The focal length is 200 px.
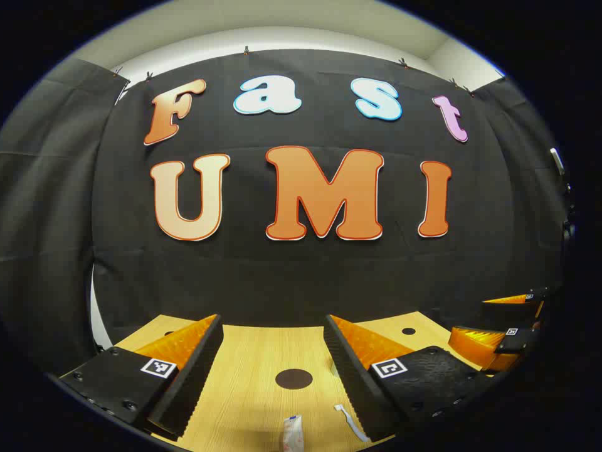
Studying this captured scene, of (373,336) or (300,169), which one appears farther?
(300,169)

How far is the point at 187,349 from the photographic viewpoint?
0.076 m

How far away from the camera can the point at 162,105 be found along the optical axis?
557mm

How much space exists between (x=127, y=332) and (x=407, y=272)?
1070 millimetres

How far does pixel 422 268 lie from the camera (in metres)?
0.614

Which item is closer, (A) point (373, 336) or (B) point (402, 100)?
(A) point (373, 336)

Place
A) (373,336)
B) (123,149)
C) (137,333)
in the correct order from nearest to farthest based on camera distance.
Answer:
(373,336), (137,333), (123,149)

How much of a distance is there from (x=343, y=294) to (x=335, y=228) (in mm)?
228

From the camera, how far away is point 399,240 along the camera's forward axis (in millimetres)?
593

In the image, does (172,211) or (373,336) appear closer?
(373,336)

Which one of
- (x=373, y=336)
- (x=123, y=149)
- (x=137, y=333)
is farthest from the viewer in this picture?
(x=123, y=149)

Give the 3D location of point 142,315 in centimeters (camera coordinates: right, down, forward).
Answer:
(-58.8, 39.2, 50.9)

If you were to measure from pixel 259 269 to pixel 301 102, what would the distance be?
2.101ft

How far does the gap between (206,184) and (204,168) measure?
6.1 cm

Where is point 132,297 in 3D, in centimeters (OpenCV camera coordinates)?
(-61.7, 31.0, 50.5)

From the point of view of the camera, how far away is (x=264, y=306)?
0.557 meters

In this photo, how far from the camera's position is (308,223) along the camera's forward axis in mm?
555

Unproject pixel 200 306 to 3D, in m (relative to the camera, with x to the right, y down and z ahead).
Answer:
(-0.318, 0.300, 0.542)

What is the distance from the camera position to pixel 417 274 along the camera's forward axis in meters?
0.608

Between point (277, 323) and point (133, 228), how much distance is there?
0.622m

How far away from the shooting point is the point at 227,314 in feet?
1.798

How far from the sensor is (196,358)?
0.231 ft

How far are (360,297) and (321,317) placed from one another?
14.2 centimetres
